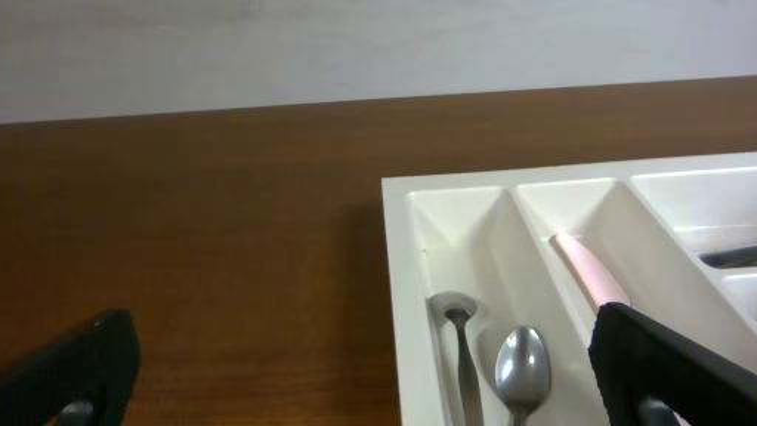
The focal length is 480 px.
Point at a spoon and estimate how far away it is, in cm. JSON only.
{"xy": [522, 366], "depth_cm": 25.4}
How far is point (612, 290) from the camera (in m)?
0.312
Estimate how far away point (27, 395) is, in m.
0.066
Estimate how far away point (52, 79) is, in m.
0.599
